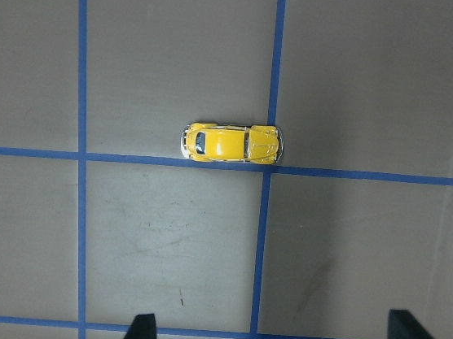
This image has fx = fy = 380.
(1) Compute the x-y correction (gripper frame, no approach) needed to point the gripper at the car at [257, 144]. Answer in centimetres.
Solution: Go 0.6 centimetres right and 7.4 centimetres up.
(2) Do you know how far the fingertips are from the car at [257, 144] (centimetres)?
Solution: It measures 31.4 centimetres.
